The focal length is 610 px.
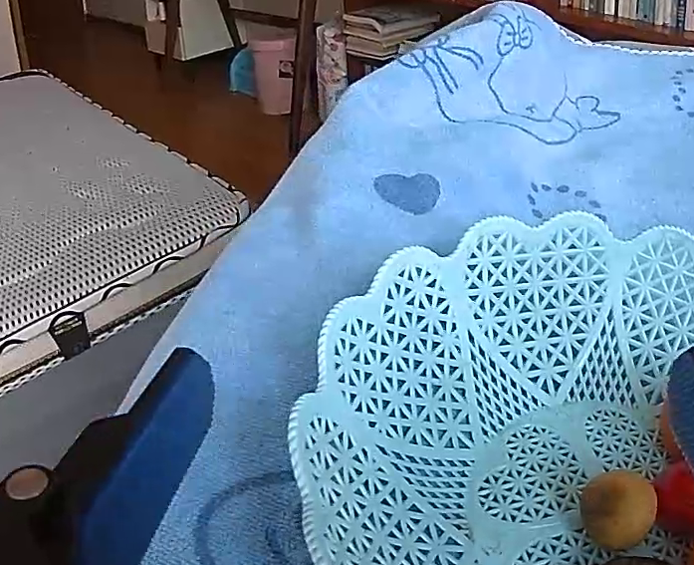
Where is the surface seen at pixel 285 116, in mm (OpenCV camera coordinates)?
(-268, -687, 2497)

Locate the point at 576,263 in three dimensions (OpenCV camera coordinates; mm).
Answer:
(96, -7, 245)

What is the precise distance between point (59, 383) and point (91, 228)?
0.305 meters

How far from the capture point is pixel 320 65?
2161 millimetres

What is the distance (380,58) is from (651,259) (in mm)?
1890

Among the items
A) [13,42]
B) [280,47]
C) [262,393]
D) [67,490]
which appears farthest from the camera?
[13,42]

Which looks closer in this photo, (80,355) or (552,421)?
(552,421)

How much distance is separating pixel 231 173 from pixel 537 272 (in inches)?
77.58

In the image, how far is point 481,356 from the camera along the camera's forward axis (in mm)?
237

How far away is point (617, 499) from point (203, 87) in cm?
302.0

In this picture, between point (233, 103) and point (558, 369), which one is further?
point (233, 103)

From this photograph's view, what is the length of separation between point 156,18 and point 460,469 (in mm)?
3363

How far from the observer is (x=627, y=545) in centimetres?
17.1

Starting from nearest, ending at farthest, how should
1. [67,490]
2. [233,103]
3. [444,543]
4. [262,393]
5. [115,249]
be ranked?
[67,490] → [444,543] → [262,393] → [115,249] → [233,103]

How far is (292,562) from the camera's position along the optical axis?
166mm

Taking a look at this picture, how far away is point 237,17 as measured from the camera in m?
2.956

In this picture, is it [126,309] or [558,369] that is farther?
[126,309]

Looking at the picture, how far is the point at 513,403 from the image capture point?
0.764 feet

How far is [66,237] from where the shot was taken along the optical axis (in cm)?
106.0

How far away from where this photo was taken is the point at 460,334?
0.232 metres

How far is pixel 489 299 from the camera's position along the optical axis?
23.9cm

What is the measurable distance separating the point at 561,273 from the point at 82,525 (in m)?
0.216

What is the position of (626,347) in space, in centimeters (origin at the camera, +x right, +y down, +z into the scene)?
(11.7, 3.0, 24.0)
